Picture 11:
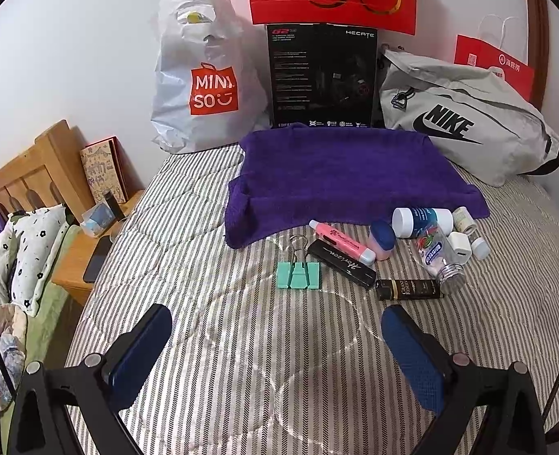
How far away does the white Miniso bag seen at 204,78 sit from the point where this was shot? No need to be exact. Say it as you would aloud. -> Thirty-six centimetres
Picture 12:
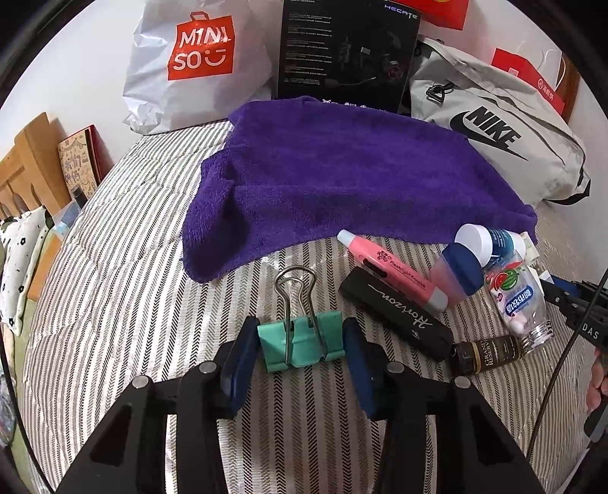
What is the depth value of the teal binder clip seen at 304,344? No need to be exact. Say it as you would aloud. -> Eleven centimetres
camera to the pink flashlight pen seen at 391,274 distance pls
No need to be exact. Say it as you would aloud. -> Fourteen centimetres
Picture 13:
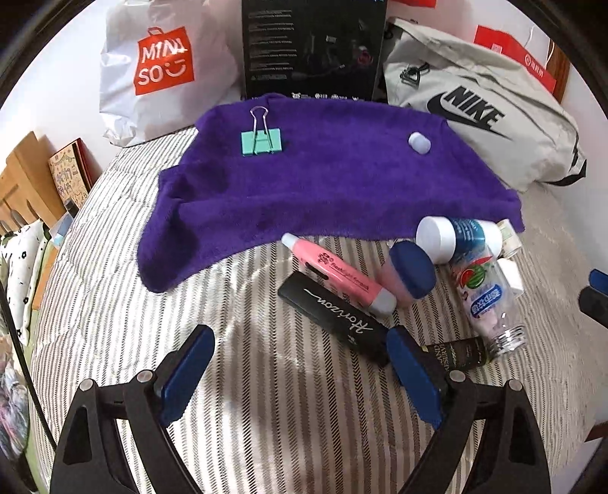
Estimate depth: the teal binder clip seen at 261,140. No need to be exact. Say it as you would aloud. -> Twenty-two centimetres
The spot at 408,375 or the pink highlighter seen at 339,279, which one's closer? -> The spot at 408,375
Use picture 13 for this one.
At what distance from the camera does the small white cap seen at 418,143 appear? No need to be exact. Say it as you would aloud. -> Twenty-three centimetres
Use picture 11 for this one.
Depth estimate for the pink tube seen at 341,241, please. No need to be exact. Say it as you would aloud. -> Twenty-seven centimetres
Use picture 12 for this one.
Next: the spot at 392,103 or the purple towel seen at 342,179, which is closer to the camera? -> The purple towel seen at 342,179
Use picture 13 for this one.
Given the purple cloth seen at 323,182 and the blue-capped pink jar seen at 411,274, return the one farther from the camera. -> The purple cloth
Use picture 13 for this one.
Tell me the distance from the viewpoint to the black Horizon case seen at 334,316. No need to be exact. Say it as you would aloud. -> Thirteen centimetres
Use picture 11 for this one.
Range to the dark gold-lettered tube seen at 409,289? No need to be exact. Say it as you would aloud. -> Twenty-two centimetres
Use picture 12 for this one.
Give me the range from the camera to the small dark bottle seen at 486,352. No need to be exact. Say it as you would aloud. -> Eleven centimetres
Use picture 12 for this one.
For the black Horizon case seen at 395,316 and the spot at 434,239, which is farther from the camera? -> The spot at 434,239
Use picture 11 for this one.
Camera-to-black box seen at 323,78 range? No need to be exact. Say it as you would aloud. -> Forty-two centimetres
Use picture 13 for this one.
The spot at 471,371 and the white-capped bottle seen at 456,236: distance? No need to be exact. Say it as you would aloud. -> Ten centimetres
